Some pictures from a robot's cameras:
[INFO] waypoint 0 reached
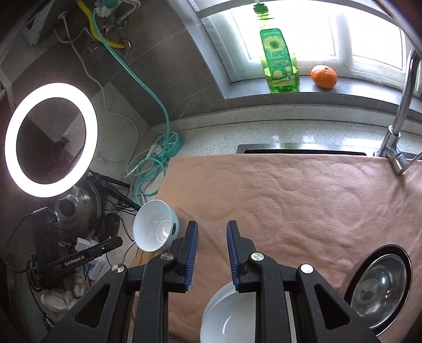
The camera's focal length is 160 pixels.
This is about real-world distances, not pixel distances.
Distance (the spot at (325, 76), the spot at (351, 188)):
11 inches
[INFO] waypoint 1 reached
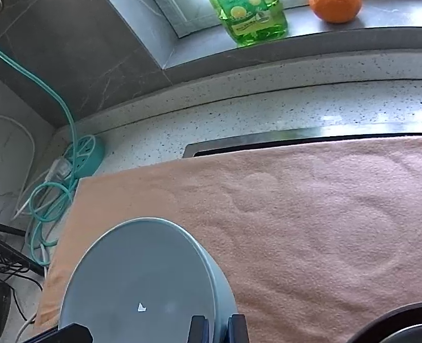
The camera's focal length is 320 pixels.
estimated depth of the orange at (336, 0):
14 inches
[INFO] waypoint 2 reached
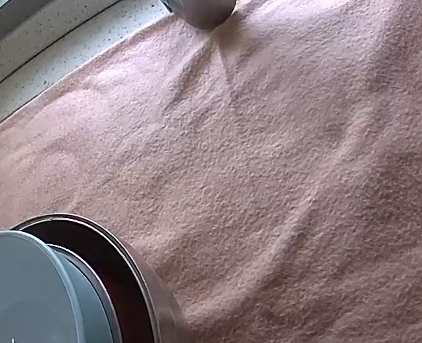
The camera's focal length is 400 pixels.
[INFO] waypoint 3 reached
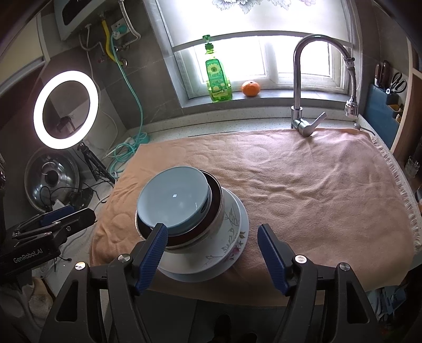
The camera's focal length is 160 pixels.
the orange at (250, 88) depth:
21 inches
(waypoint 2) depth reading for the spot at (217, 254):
8 inches
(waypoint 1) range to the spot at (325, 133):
16 inches
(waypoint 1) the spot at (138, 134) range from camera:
24 inches
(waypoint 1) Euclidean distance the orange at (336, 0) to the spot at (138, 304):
17 inches
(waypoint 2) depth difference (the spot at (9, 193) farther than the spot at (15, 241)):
6 inches
